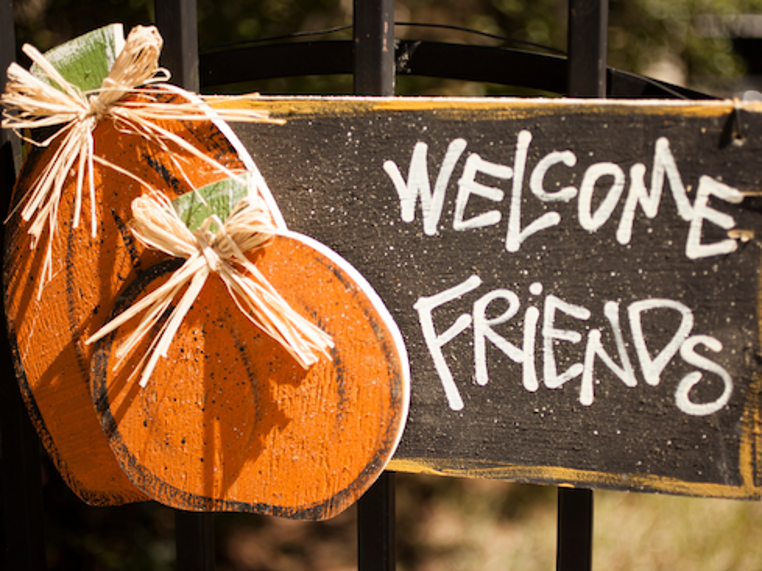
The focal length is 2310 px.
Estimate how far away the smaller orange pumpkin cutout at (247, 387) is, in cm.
125.8
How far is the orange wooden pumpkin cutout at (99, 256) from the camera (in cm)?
129.4
